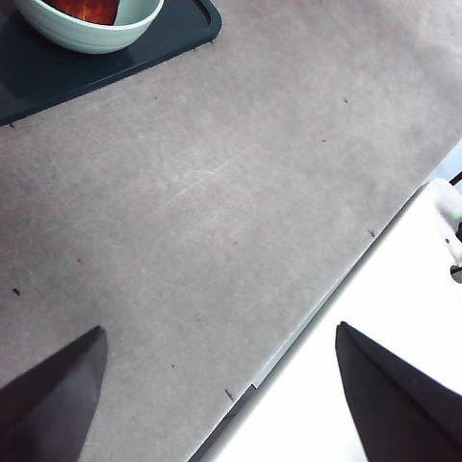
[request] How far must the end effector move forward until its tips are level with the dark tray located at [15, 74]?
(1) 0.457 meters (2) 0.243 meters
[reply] 2
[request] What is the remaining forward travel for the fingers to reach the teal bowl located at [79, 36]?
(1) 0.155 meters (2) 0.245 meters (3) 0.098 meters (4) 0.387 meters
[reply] 2
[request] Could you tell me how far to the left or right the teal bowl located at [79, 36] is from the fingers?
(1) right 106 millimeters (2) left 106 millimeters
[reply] 2
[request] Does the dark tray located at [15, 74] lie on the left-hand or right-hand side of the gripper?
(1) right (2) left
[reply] 2
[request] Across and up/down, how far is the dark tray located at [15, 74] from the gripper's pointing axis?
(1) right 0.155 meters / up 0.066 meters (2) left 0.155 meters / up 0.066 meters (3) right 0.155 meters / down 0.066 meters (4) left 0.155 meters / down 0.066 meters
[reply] 2
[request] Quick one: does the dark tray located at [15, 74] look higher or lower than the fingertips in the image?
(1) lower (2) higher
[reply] 2
